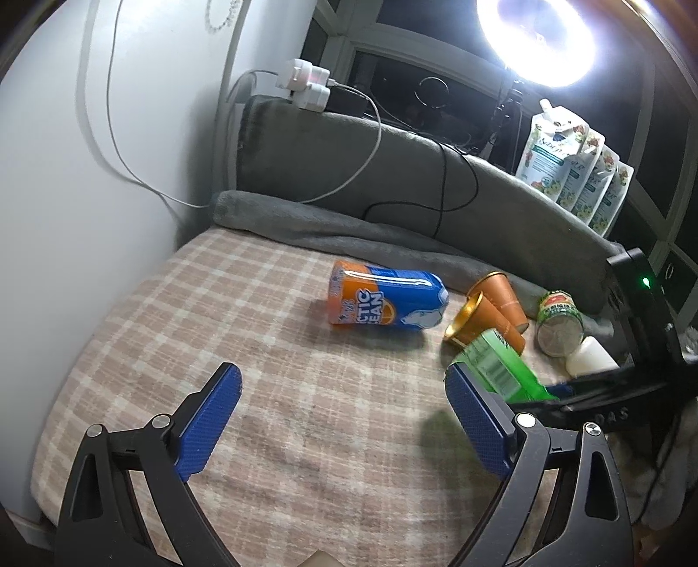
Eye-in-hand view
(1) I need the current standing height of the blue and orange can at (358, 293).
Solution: The blue and orange can at (358, 293) stands 6.4cm high.
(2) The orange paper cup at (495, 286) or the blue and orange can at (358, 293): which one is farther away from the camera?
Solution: Comparing the orange paper cup at (495, 286) with the blue and orange can at (358, 293), the object at greater depth is the orange paper cup.
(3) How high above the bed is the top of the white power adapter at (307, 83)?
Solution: Measured up from the bed, the highest point of the white power adapter at (307, 83) is at 26.1cm.
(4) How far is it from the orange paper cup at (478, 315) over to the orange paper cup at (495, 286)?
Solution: Going straight from the orange paper cup at (478, 315) to the orange paper cup at (495, 286) covers 9.7cm.
